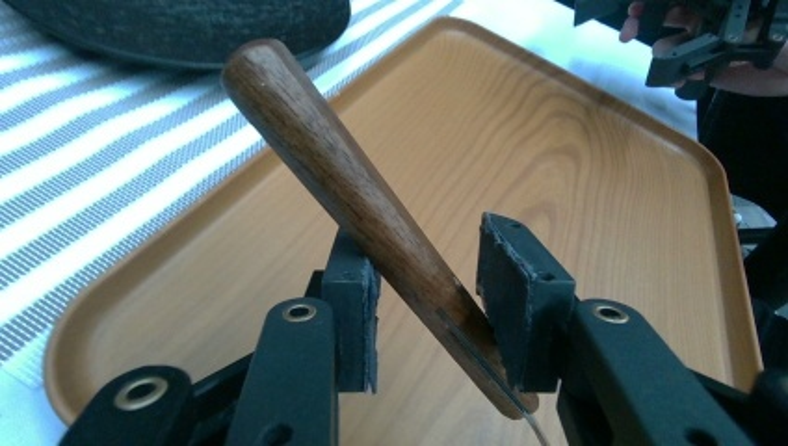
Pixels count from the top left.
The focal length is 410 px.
Which way should the wrist camera pan, right or left, to push the wooden handle out of the image soonest?
(A) right
(B) left
A
Does hugging the right side of the frame give less or more clearance from the wooden handle than hugging the left side?
(A) less
(B) more
B
